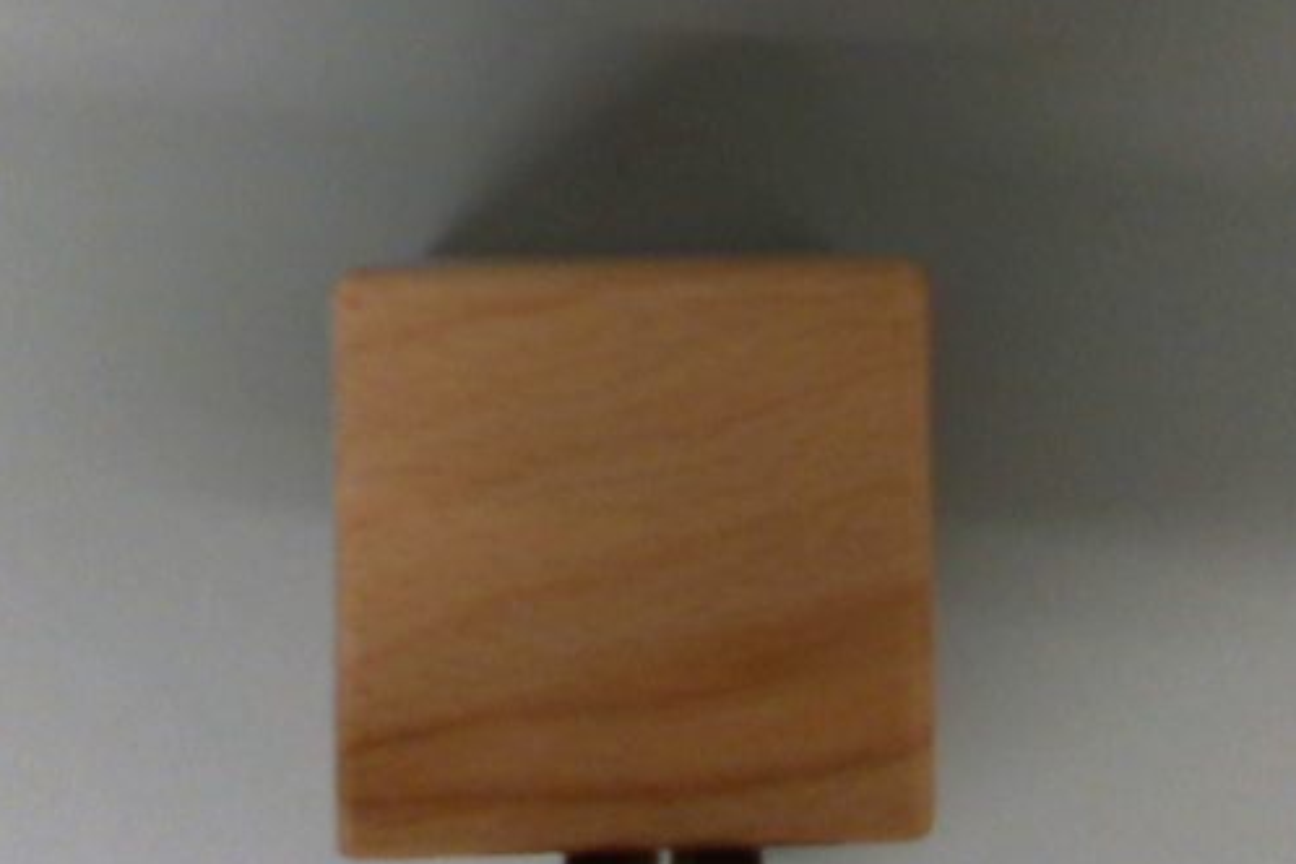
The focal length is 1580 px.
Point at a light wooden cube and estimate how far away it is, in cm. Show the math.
Pixel: (633, 558)
Endpoints: (336, 561), (929, 554)
Size in the image = sqrt((929 - 336)^2 + (561 - 554)^2) = 593 px
Real size ≈ 4.3 cm
Distance = focal length * real size / size in the image = 1580 * 4.3 / 593 = 11.5 cm
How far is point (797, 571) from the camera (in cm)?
11.5
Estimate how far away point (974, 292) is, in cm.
15.7
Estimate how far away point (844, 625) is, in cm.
11.5
